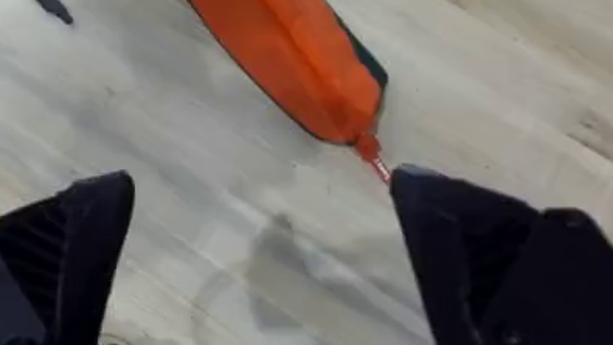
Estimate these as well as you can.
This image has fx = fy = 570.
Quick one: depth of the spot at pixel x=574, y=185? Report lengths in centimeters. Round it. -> Its depth is about 46 cm.
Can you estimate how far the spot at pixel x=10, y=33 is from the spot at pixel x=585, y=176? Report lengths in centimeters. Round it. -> They're about 49 cm apart.
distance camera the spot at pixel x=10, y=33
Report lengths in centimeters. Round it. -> The spot at pixel x=10, y=33 sits about 48 cm away.
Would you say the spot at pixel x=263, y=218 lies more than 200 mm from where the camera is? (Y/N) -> Y
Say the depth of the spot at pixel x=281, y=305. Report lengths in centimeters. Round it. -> 46 cm.
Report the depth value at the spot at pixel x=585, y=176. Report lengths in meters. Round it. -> Roughly 0.46 m from the viewpoint.
